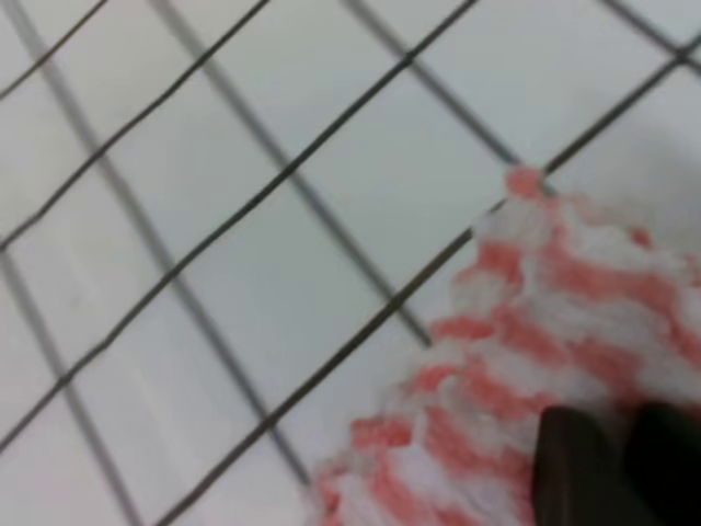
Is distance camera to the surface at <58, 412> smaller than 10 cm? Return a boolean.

False

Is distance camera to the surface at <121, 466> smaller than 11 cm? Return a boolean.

False

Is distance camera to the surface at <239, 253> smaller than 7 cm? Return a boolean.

False

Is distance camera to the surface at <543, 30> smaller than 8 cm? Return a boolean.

False

